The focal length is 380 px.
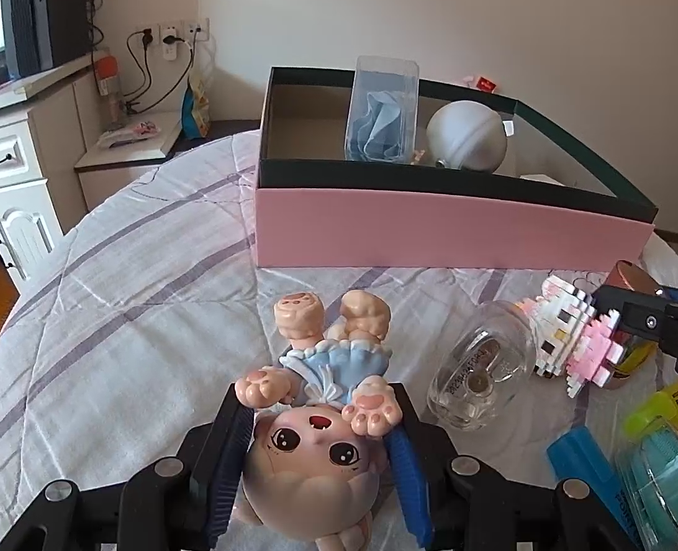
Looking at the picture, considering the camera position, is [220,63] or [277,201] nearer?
[277,201]

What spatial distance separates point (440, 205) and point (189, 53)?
124.3 centimetres

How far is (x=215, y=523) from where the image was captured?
0.063 meters

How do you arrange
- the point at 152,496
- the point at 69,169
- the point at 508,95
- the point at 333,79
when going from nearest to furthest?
the point at 152,496 → the point at 333,79 → the point at 69,169 → the point at 508,95

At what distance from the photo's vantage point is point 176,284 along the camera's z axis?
6.78 inches

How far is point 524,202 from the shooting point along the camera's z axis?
18.8 cm

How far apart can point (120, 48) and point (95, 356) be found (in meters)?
1.330

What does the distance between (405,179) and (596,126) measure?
189.9 cm

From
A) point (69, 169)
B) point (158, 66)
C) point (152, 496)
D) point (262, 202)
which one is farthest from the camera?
point (158, 66)

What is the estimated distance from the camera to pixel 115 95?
1.012m

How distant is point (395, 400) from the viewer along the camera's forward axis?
0.097 meters

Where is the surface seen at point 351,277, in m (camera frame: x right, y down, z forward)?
(0.006, 0.001, 0.194)

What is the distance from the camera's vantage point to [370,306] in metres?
0.116

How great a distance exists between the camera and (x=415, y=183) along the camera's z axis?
0.176m

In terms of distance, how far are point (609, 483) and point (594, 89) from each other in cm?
188.2

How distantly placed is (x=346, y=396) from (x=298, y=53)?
1307 millimetres

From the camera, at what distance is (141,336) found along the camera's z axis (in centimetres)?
14.5

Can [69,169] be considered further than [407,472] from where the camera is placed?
Yes

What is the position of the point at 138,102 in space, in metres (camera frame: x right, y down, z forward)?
(-0.686, -0.616, 1.109)

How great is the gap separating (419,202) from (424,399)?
0.304 ft

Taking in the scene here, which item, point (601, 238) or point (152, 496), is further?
point (601, 238)

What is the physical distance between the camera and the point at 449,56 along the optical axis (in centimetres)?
121.0

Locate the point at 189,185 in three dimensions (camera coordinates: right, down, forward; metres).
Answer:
(-0.103, -0.064, 0.247)
